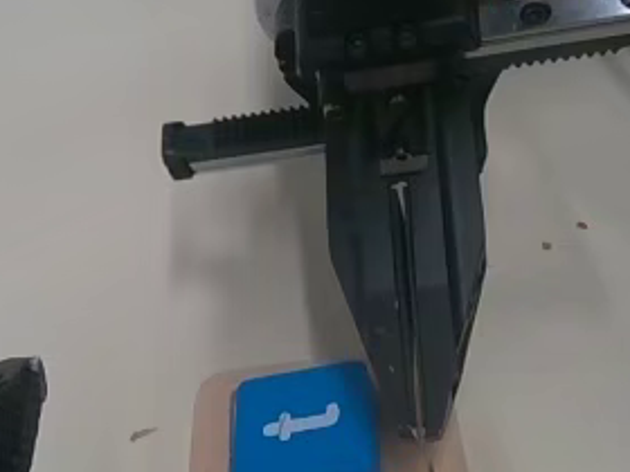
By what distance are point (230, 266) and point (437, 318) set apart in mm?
104

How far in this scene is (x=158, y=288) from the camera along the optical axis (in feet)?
0.881

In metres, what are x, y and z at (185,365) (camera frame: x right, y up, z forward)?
(-0.036, -0.036, 0.244)

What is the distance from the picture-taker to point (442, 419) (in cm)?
18.2

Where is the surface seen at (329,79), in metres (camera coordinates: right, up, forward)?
(0.003, 0.033, 0.191)

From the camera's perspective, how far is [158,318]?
0.259m

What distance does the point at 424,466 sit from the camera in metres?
0.189

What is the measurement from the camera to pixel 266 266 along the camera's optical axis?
0.888ft

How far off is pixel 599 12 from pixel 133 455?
150mm

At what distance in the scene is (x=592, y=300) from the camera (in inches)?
9.82

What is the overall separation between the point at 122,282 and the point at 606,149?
162 millimetres

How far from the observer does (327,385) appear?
0.655 feet

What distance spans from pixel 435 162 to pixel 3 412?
121 millimetres

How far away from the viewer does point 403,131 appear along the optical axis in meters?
0.194

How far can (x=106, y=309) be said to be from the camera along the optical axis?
264mm

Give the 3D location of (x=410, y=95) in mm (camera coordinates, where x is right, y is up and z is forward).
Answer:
(20, 30, 195)
